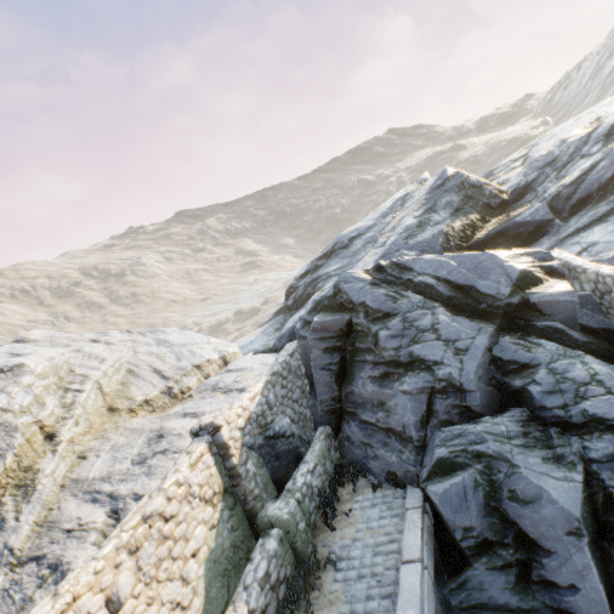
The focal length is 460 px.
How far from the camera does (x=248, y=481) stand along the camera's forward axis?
949 centimetres

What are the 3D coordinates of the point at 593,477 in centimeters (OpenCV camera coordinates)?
(520, 308, 820)

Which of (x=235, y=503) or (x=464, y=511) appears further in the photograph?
(x=235, y=503)

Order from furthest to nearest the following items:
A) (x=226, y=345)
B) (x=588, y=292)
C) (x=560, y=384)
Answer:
(x=226, y=345)
(x=588, y=292)
(x=560, y=384)

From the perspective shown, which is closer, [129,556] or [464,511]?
[129,556]

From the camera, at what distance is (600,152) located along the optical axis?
16595mm

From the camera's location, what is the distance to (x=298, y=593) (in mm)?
8282

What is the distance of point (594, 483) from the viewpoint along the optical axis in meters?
8.17

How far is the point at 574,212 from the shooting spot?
623 inches

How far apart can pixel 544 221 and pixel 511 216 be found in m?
1.22

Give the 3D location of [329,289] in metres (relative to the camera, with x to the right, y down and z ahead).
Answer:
(0.69, -0.51, 13.47)

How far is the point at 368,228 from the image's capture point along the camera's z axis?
19.9 meters

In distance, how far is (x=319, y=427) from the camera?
1307cm

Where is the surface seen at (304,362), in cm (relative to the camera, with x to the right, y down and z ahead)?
(-7, 179, 1478)

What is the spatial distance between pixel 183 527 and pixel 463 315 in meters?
7.49

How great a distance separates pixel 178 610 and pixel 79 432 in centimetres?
737

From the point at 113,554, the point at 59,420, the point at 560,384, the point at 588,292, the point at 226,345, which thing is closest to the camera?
the point at 113,554

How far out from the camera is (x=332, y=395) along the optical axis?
12740 mm

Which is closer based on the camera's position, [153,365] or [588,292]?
[588,292]

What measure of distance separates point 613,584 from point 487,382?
3882 millimetres

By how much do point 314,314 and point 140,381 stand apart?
22.4ft

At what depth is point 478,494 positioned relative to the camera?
27.8 feet

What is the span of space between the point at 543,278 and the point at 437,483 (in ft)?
19.3
